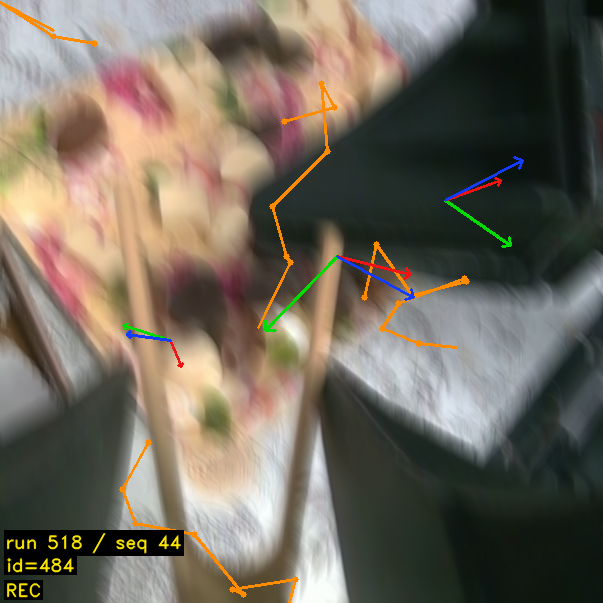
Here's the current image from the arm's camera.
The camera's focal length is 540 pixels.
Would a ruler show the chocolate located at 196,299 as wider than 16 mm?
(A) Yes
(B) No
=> (A) Yes
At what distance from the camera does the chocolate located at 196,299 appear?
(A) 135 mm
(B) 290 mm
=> (B) 290 mm
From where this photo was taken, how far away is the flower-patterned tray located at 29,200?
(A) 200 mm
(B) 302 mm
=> (B) 302 mm
